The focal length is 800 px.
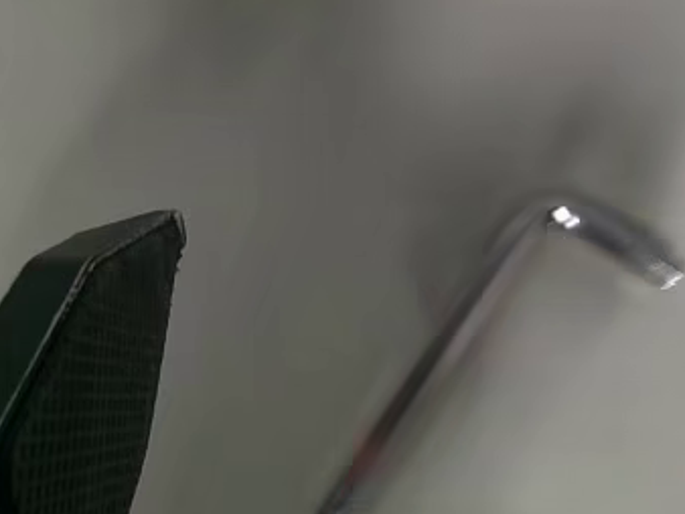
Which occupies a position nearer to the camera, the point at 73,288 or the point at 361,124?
the point at 73,288

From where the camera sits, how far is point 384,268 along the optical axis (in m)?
0.135

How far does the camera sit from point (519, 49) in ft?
0.453

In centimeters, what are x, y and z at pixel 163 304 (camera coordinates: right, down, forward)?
(-2.1, 0.6, 9.7)

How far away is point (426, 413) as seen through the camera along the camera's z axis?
13.5cm

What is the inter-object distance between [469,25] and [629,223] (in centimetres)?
4.4

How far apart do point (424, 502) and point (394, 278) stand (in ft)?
0.121

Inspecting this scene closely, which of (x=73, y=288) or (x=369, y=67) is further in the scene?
(x=369, y=67)

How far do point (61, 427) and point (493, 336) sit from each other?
0.083 metres

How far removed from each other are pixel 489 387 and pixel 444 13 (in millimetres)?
65

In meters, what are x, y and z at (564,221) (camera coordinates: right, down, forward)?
(0.038, -0.006, 0.135)

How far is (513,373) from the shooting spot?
13.4 centimetres

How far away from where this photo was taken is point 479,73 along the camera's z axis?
0.138 meters

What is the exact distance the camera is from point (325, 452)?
5.26 inches

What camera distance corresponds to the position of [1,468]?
0.060 m

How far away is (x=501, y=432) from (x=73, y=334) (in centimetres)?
8.4

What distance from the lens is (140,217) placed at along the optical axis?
9.7 cm

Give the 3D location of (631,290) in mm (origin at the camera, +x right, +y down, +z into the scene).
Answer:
(48, 5, 134)

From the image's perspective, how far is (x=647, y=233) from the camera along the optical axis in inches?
5.31

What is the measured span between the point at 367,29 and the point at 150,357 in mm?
74
